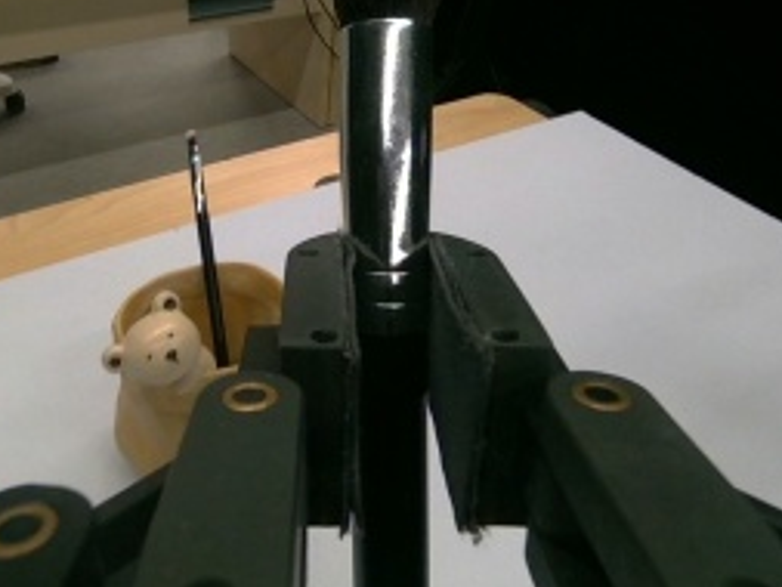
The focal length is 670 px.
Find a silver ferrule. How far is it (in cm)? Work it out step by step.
Pixel: (384, 44)
Edge pixels: (386, 20), (386, 332)
Size in the image = 332 - 20 = 312 px
Physical size: about 4.1 cm
Depth = focal length * physical size / size in the image = 670 * 4.1 / 312 = 8.8 cm
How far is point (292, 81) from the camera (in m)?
1.89
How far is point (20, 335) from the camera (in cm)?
37.0
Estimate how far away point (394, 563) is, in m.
0.09
